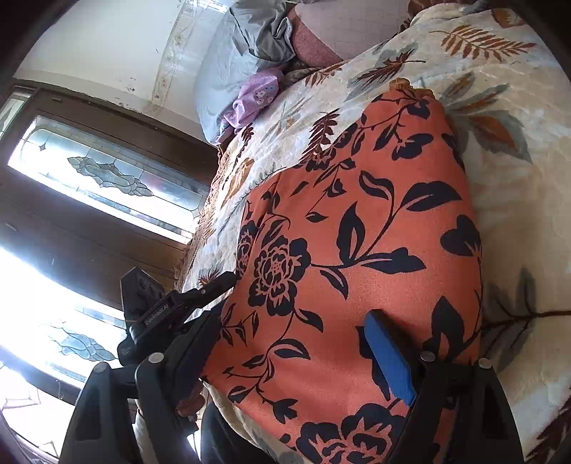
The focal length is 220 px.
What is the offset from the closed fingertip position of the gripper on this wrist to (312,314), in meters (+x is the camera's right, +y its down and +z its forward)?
(0.014, 0.004, 0.008)

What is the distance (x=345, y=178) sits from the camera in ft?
0.496

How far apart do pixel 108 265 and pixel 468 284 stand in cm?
111.2

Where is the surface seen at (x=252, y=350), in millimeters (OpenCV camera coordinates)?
(-31, 84, 173)

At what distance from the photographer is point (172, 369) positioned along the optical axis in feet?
0.207

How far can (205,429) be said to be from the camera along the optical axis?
26.0 centimetres

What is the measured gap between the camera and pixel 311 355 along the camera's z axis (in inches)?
5.00

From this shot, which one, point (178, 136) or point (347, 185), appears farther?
point (178, 136)

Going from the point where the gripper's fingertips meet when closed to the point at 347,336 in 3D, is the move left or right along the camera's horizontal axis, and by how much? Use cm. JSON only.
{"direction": "right", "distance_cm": 3.1}

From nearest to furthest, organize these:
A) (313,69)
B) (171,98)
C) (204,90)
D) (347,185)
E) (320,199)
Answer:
1. (347,185)
2. (320,199)
3. (313,69)
4. (204,90)
5. (171,98)

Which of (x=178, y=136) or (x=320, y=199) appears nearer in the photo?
(x=320, y=199)

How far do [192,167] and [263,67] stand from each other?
0.778 meters

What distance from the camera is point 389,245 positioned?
4.21 inches

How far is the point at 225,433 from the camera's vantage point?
0.238 m

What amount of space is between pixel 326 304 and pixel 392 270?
0.047 meters

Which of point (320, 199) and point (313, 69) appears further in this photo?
point (313, 69)

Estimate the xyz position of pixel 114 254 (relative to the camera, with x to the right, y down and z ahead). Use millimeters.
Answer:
(-792, 13, 764)

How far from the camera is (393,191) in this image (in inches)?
4.49

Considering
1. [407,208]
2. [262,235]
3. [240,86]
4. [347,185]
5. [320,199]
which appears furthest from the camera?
[240,86]

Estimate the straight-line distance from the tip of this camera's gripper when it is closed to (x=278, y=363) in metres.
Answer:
0.049

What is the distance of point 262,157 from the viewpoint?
444 millimetres

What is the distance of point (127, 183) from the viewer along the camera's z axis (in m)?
0.838

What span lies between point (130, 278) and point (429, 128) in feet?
1.046

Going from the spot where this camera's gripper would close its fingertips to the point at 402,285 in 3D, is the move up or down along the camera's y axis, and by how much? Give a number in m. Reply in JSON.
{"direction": "up", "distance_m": 0.021}

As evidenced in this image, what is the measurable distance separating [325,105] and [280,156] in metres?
0.129

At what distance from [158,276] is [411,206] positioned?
1.051m

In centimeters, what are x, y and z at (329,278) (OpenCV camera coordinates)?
(2.5, 1.6, 13.5)
